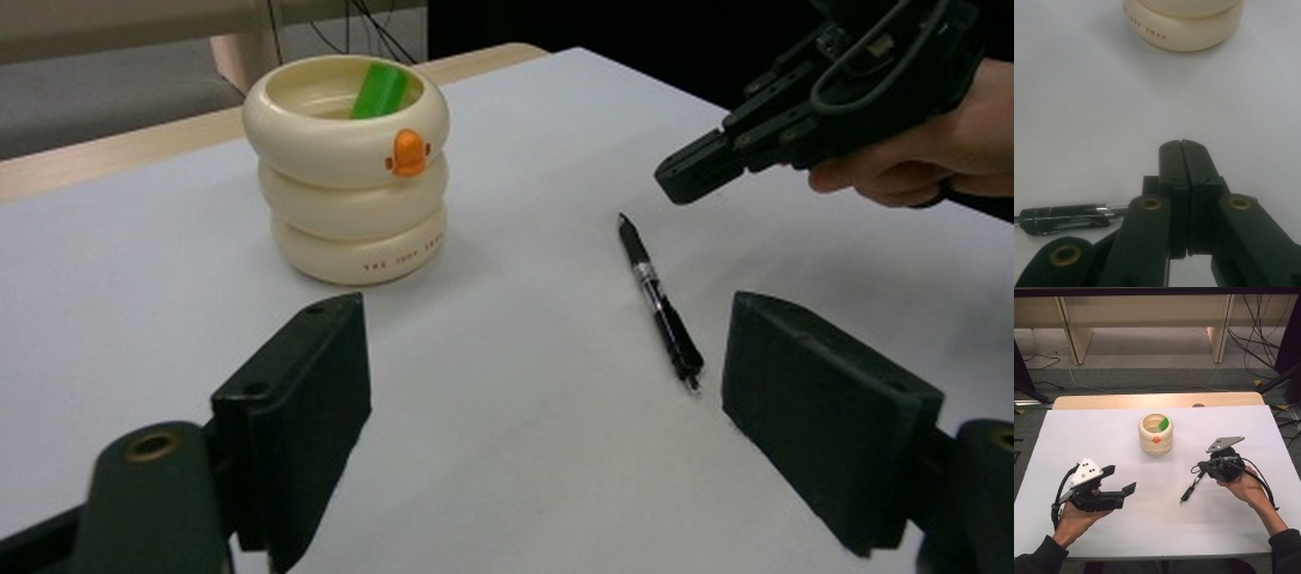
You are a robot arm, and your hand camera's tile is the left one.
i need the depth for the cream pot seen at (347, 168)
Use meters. 0.24 meters from the camera.
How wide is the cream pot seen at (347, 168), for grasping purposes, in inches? I'd estimate 4 inches.
